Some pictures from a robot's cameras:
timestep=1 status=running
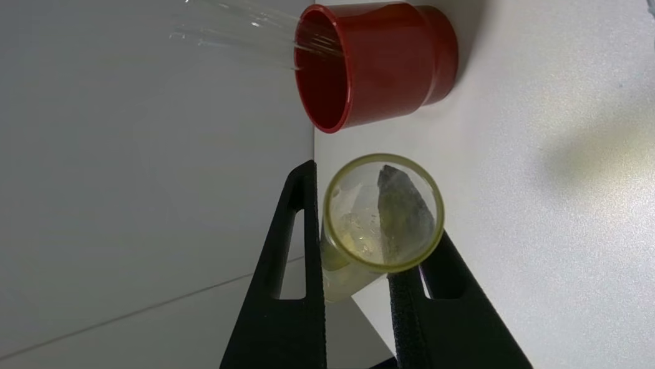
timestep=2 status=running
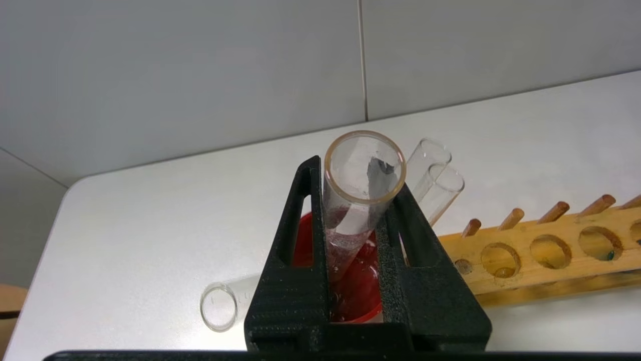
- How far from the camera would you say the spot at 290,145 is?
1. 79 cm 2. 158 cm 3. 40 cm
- 3
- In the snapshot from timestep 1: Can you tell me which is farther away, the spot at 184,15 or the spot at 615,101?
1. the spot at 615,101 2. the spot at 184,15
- 2
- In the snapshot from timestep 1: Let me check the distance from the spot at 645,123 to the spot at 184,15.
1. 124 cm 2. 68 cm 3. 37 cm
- 3
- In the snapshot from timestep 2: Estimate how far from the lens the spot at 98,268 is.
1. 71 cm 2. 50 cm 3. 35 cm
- 3
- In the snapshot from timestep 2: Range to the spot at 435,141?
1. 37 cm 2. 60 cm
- 1
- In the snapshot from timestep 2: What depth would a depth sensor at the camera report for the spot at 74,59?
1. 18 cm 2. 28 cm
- 2
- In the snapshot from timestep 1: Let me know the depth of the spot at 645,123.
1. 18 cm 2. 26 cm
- 1
